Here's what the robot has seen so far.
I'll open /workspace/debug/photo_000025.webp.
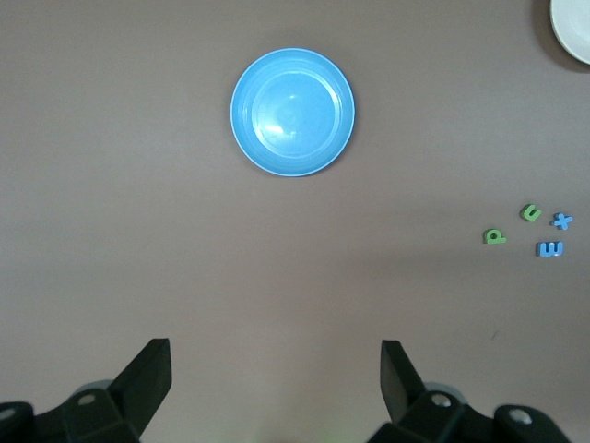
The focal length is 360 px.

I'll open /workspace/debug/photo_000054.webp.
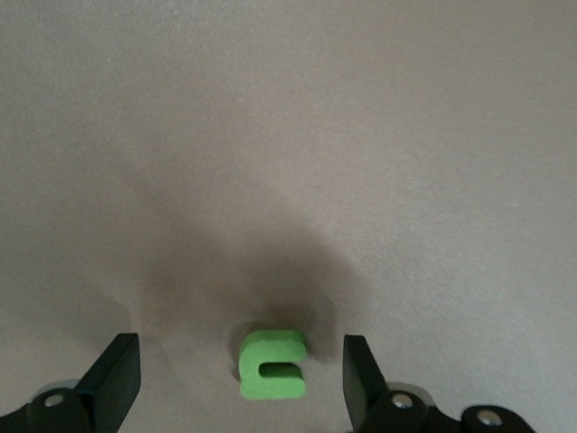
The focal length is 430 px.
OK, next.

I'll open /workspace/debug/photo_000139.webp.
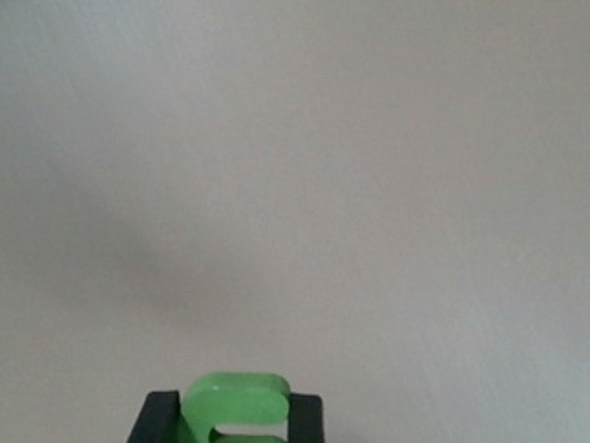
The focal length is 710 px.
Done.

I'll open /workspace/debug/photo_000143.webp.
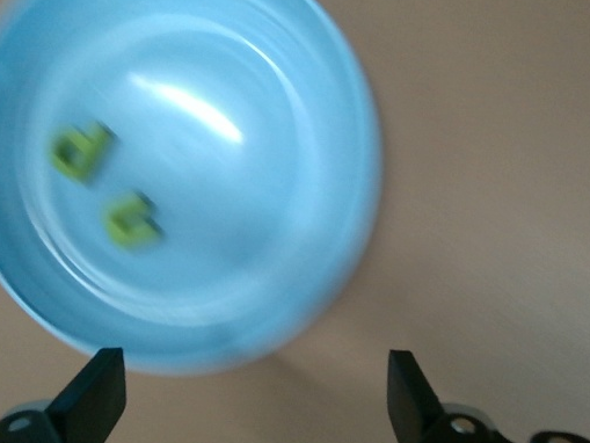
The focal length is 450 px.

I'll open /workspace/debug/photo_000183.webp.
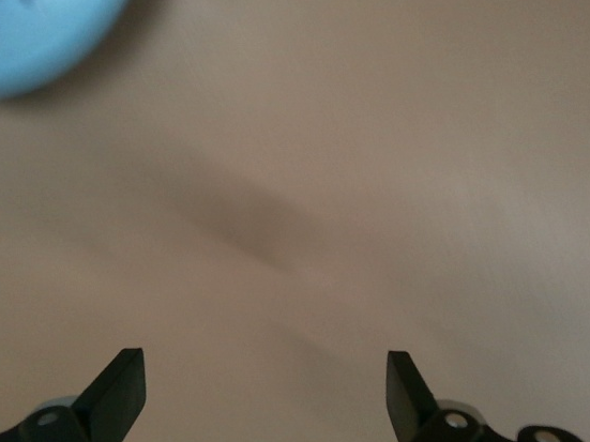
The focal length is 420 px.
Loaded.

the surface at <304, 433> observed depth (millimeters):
263
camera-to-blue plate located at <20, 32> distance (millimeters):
211
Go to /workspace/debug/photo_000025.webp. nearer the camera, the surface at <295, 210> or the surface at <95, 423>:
surface at <95, 423>
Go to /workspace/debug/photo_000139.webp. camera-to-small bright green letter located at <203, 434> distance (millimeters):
150
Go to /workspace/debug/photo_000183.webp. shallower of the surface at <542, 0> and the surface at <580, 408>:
surface at <542, 0>
